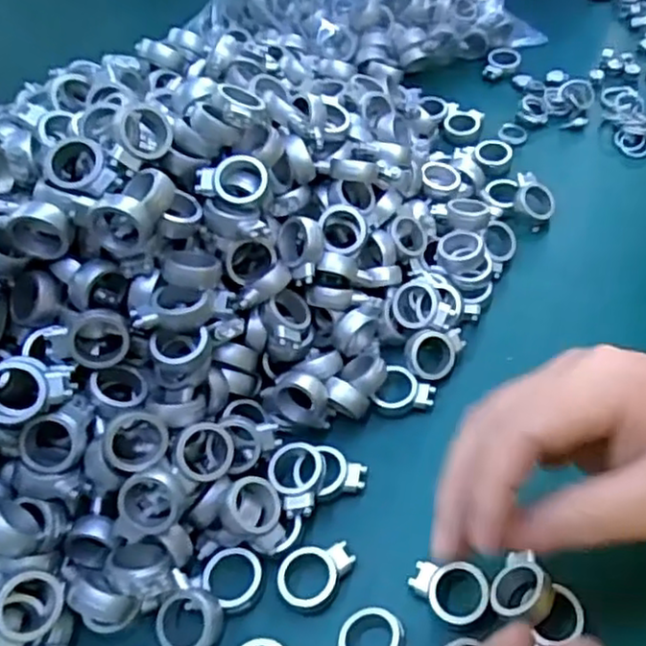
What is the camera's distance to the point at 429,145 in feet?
1.55

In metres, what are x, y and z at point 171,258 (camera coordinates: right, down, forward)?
(-0.070, -0.031, 0.341)

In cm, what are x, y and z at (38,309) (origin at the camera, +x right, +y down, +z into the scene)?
(-12.5, -0.6, 33.1)

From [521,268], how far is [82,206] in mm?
242

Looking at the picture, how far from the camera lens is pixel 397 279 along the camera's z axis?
38.4 cm

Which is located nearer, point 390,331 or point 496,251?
point 390,331

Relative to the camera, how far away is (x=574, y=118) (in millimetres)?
474

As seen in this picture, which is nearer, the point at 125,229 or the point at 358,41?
the point at 125,229

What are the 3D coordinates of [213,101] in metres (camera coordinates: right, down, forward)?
(-0.053, -0.110, 0.351)

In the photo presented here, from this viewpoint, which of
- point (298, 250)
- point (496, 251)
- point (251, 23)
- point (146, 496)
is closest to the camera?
point (146, 496)

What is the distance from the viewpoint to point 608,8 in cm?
54.7

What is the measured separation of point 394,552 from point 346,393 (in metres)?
0.08

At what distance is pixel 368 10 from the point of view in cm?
49.5

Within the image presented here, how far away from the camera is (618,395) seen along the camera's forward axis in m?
0.22

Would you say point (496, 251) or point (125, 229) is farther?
point (496, 251)

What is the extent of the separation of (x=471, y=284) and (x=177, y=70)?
21.0 centimetres

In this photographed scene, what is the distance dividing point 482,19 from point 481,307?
25.6cm

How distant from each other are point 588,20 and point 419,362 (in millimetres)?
362

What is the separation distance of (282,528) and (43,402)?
0.12m

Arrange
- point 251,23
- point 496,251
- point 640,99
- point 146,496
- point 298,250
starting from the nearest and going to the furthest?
point 146,496
point 298,250
point 496,251
point 640,99
point 251,23

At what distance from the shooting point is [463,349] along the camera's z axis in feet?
1.22

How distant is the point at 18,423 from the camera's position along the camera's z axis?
0.31 meters

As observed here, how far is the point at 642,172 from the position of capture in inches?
17.31
